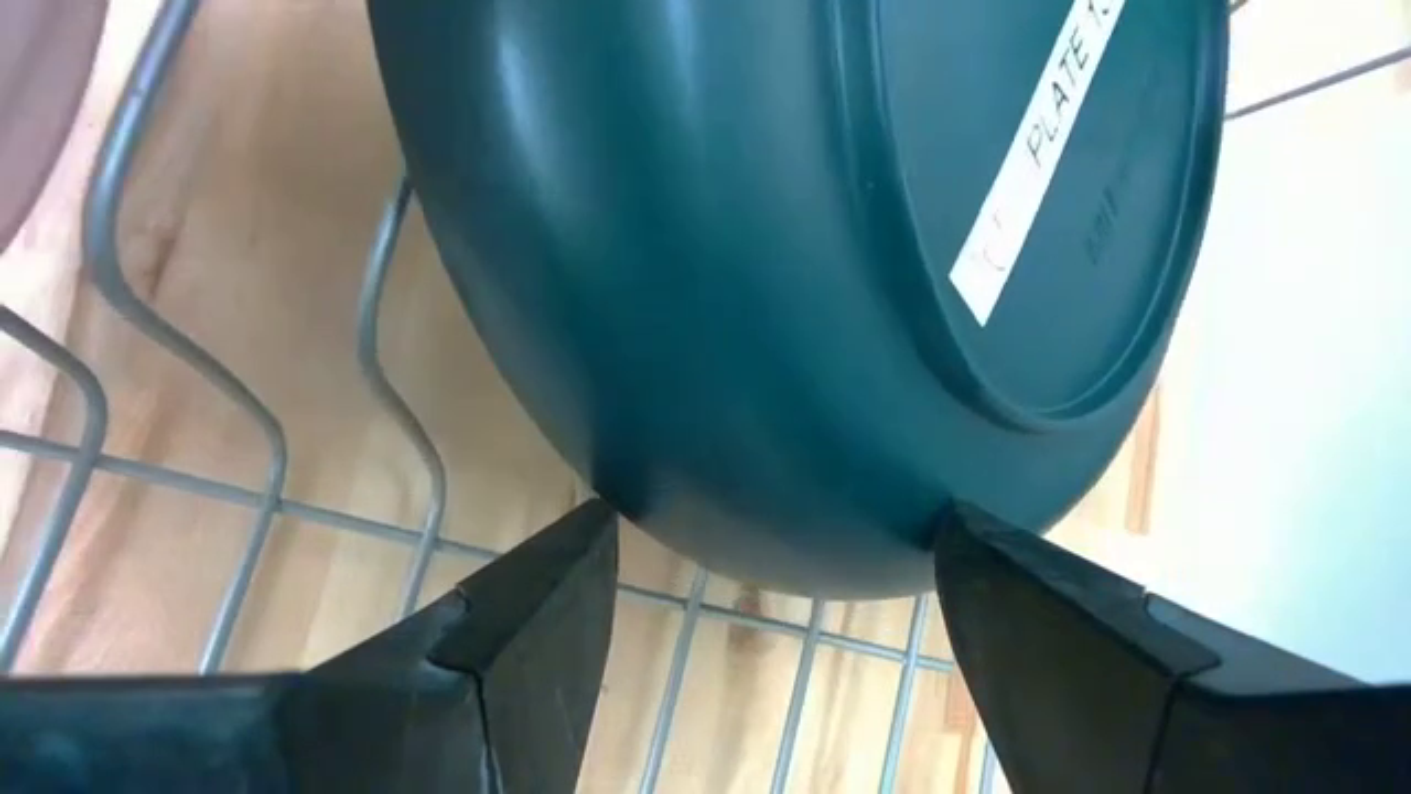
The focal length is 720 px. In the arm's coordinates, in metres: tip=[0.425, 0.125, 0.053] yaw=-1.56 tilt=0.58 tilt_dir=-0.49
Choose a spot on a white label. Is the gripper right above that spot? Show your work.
White label: pixel (1002, 228)
Where the gripper would land: (777, 528)
Gap right in the picture ≈ 0.035 m
Gap up in the picture ≈ 0.048 m
Picture right, in the arm's axes = (cos(yaw), sin(yaw)) = (cos(-1.56), sin(-1.56)) = (0.011, -1.000)
Picture up, in the arm's axes = (-sin(yaw), cos(yaw)) = (1.000, 0.011)
Move = gap right × picture right + gap up × picture up = 0.035 × (0.011, -1.000) + 0.048 × (1.000, 0.011) = (0.048, -0.034) m
Goal = tip + move = (0.425, 0.125) + (0.048, -0.034) = (0.473, 0.091) m
Length of the move = √(0.048² + (-0.034)²) = 0.059 m
Lined up (within 0.02 m)? 0.059 ≥ 0.02, so no
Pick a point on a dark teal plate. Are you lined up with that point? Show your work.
Dark teal plate: pixel (816, 219)
Where the gripper would land: (777, 528)
Gap right in the picture ≈ -0.010 m (measured in the arm's xy plane; from this camera angle, the point appears right of the landing spot)
Gap up in the picture ≈ 0.034 m
Picture right, in the arm's axes = (cos(yaw), sin(yaw)) = (cos(-1.56), sin(-1.56)) = (0.011, -1.000)
Picture up, in the arm's axes = (-sin(yaw), cos(yaw)) = (1.000, 0.011)
Move = gap right × picture right + gap up × picture up = -0.010 × (0.011, -1.000) + 0.034 × (1.000, 0.011) = (0.034, 0.010) m
Goal = tip + move = (0.425, 0.125) + (0.034, 0.010) = (0.459, 0.135) m
Length of the move = √(0.034² + 0.010²) = 0.035 m
Lined up (within 0.02 m)? 0.035 ≥ 0.02, so no
